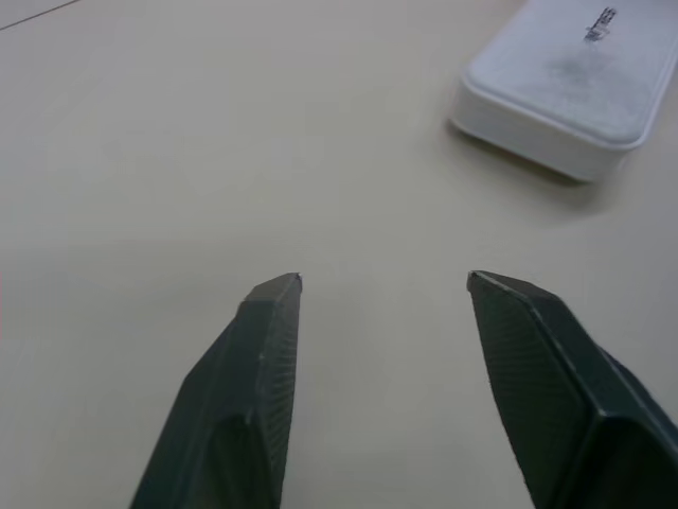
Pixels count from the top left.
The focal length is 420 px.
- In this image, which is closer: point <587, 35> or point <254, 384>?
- Point <254, 384>.
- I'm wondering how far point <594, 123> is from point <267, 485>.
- 17.1 cm.
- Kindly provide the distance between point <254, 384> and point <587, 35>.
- 22.1 cm.
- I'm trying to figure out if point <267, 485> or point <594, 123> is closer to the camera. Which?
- Point <267, 485>.
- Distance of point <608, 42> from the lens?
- 19.0 cm.
